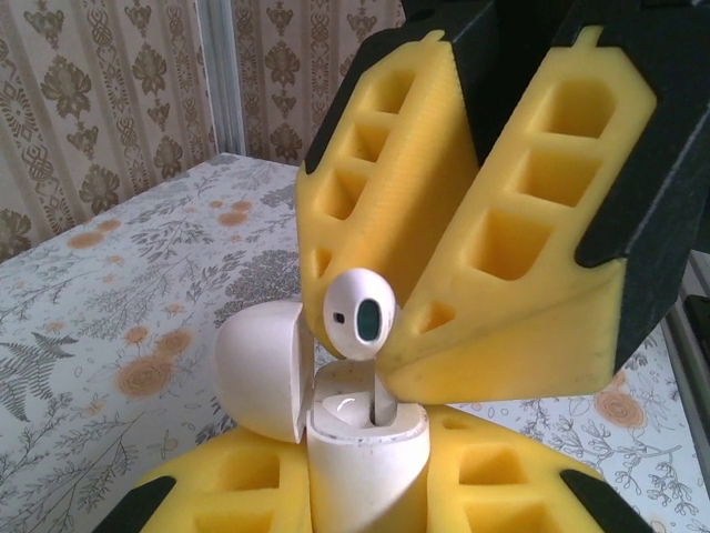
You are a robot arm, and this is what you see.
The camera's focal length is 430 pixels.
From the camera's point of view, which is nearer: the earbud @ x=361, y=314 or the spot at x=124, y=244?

That's the earbud @ x=361, y=314.

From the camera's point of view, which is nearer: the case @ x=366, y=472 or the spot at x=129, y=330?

That's the case @ x=366, y=472.

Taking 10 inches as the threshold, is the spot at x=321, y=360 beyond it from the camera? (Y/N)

Y

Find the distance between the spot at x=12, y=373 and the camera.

It's roughly 0.361 metres from the lens.

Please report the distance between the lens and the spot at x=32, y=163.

It's about 0.516 metres away.

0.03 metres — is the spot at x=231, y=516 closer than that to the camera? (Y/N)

N

